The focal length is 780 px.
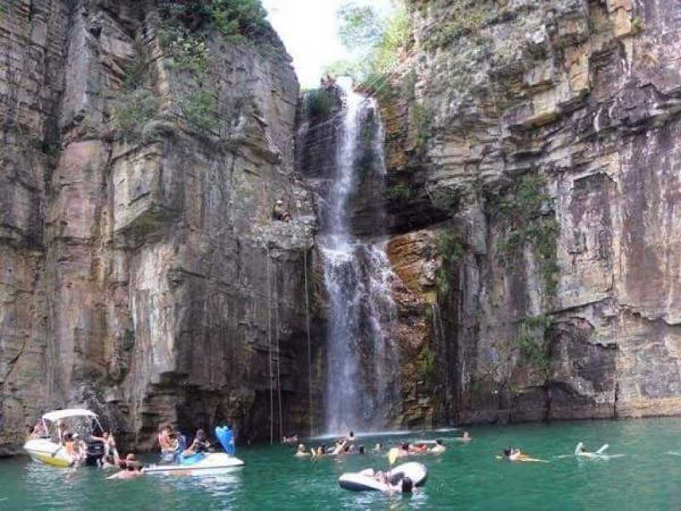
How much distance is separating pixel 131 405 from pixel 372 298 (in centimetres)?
970

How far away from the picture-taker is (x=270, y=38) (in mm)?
31891

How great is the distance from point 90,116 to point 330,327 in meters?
11.2

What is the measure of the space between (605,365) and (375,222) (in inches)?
433

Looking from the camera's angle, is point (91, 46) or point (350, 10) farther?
point (350, 10)

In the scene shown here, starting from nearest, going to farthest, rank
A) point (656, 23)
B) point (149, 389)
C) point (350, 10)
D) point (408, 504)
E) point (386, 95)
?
point (408, 504) → point (149, 389) → point (656, 23) → point (386, 95) → point (350, 10)

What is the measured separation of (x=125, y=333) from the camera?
2484cm

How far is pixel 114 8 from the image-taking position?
28.9 metres

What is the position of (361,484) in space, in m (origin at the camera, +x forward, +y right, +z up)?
(15.20, 0.41, -4.47)

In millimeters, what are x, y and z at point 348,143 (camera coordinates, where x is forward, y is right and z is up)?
(33719, 331, 4850)

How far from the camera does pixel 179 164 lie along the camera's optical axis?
25281 mm

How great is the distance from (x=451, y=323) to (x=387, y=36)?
20.1 m

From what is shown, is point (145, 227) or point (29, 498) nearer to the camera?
point (29, 498)

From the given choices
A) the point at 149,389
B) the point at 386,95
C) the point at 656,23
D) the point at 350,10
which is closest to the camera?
the point at 149,389

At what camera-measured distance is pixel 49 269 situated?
25.9 metres

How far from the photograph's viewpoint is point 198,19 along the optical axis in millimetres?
29828

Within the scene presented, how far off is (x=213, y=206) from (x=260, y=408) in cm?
695

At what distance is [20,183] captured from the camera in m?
25.9

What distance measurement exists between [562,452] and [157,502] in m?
10.2

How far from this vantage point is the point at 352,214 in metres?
33.2

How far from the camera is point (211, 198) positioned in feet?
85.3

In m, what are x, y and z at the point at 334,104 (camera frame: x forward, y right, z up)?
(34.56, -0.25, 6.68)
